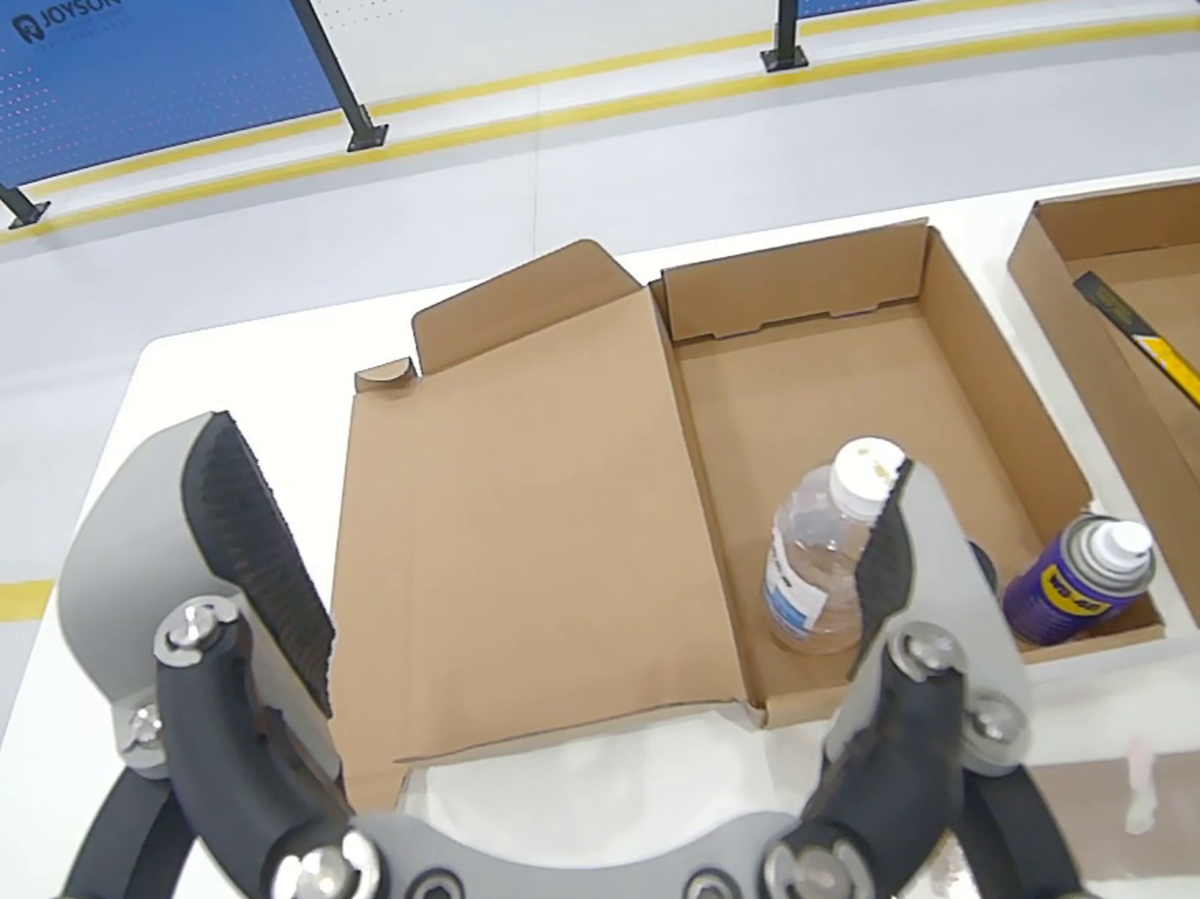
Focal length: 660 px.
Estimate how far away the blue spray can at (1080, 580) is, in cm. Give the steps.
Physical size ~ 4.7 cm
Edges: (1048, 543), (1112, 618)
Size in the image = sqrt((1112 - 1048)**2 + (618 - 543)**2) = 99 px
Depth = focal length * physical size / size in the image = 660 * 4.7 / 99 = 31.3 cm
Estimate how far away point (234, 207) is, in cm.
223.1
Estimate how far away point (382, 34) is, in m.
2.096
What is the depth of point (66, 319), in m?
2.025
